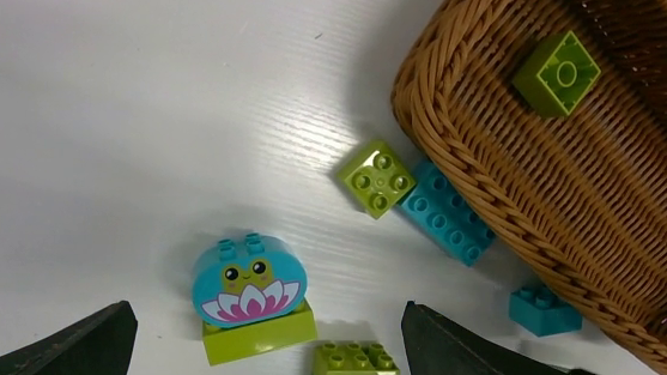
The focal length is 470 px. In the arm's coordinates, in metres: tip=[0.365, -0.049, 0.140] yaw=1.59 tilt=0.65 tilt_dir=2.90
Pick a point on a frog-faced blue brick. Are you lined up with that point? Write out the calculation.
Frog-faced blue brick: at (250, 283)
Where the gripper would land if lowered vertically: (232, 233)
Gap right in the picture ~ 0.007 m
Gap up in the picture ~ -0.022 m
Picture right, in the arm's axes = (cos(yaw), sin(yaw)) = (cos(1.59), sin(1.59)) = (-0.019, 1.000)
Picture up, in the arm's axes = (-sin(yaw), cos(yaw)) = (-1.000, -0.019)
Move = gap right * picture right + gap up * picture up = 0.007 * (-0.019, 1.000) + (-0.022) * (-1.000, -0.019) = (0.022, 0.007) m
Target = tip + move = (0.365, -0.049) + (0.022, 0.007) = (0.387, -0.042) m
Distance to move = sqrt(0.022**2 + 0.007**2) = 0.023 m
Lined up (within 0.02 m)? 0.023 >= 0.02, so no
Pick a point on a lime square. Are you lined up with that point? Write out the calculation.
Lime square: at (379, 179)
Where the gripper would land if lowered vertically: (232, 233)
Gap right in the picture ~ 0.082 m
Gap up in the picture ~ 0.031 m
Picture right, in the arm's axes = (cos(yaw), sin(yaw)) = (cos(1.59), sin(1.59)) = (-0.019, 1.000)
Picture up, in the arm's axes = (-sin(yaw), cos(yaw)) = (-1.000, -0.019)
Move = gap right * picture right + gap up * picture up = 0.082 * (-0.019, 1.000) + 0.031 * (-1.000, -0.019) = (-0.033, 0.081) m
Target = tip + move = (0.365, -0.049) + (-0.033, 0.081) = (0.332, 0.032) m
Distance to move = sqrt((-0.033)**2 + 0.081**2) = 0.087 m
Lined up (within 0.02 m)? 0.087 >= 0.02, so no
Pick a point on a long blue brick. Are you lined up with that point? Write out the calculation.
Long blue brick: at (446, 212)
Where the gripper would land if lowered vertically: (232, 233)
Gap right in the picture ~ 0.124 m
Gap up in the picture ~ 0.011 m
Picture right, in the arm's axes = (cos(yaw), sin(yaw)) = (cos(1.59), sin(1.59)) = (-0.019, 1.000)
Picture up, in the arm's axes = (-sin(yaw), cos(yaw)) = (-1.000, -0.019)
Move = gap right * picture right + gap up * picture up = 0.124 * (-0.019, 1.000) + 0.011 * (-1.000, -0.019) = (-0.013, 0.124) m
Target = tip + move = (0.365, -0.049) + (-0.013, 0.124) = (0.352, 0.075) m
Distance to move = sqrt((-0.013)**2 + 0.124**2) = 0.125 m
Lined up (within 0.02 m)? 0.125 >= 0.02, so no
